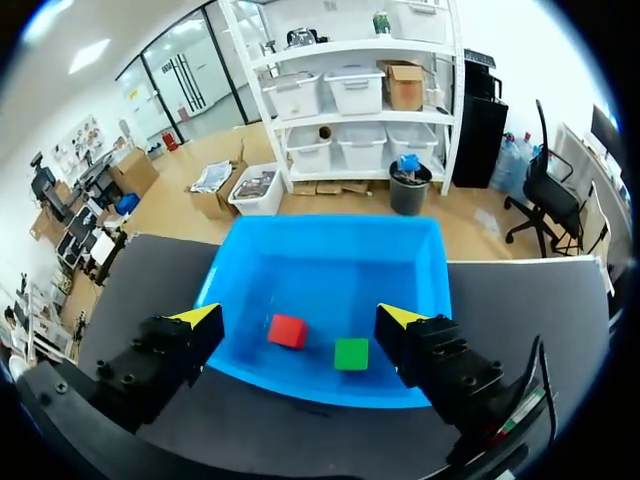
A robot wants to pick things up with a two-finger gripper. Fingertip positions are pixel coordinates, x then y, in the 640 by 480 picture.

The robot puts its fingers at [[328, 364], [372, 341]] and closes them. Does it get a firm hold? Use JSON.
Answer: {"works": true}

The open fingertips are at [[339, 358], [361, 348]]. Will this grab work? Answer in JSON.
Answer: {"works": false, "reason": "too_narrow"}

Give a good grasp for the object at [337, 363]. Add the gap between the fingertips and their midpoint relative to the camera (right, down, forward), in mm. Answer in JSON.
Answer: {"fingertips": [[325, 356], [377, 354]], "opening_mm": 50, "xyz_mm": [42, 118, 176]}

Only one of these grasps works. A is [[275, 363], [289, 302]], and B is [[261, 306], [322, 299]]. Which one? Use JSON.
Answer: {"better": "A", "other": "misses"}

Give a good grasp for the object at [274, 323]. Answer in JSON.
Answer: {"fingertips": [[281, 365], [301, 304]]}

